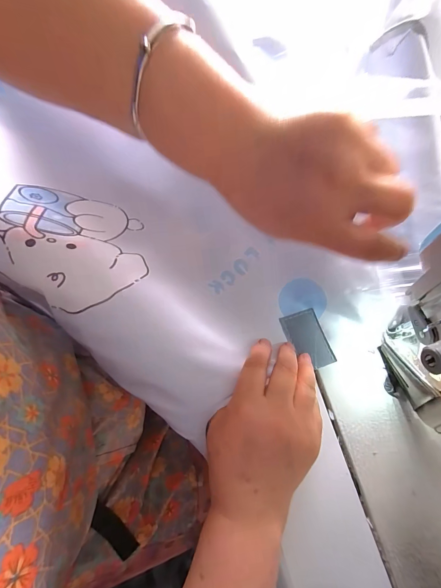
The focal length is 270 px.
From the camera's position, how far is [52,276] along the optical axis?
234mm

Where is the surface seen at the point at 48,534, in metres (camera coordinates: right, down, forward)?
(-0.119, 0.168, 0.169)

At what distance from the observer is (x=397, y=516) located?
201 millimetres

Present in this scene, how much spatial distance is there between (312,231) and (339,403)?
0.549 ft

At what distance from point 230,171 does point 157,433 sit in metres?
0.363

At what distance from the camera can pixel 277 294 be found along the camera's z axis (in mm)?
287

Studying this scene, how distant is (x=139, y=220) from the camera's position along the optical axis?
0.305 m

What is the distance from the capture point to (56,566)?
0.558 ft

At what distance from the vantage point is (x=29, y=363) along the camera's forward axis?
8.38 inches

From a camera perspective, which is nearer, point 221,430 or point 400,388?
point 221,430

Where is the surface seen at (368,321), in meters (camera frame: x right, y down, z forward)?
(0.150, 0.031, 0.268)

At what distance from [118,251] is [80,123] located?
0.197m

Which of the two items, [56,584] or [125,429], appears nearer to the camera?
[56,584]

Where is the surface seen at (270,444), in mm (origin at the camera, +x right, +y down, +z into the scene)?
(37, 110, 179)

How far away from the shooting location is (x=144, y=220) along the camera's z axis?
1.001ft

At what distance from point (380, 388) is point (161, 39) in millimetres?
306

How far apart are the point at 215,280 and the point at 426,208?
0.597 ft

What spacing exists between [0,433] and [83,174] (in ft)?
0.858

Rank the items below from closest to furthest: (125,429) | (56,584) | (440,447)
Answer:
(56,584) < (440,447) < (125,429)

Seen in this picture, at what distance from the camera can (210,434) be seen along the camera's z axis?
20.0 cm

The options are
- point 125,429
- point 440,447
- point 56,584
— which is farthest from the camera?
point 125,429

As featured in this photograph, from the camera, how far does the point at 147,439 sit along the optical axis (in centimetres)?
37.8

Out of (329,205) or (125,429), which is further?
(125,429)
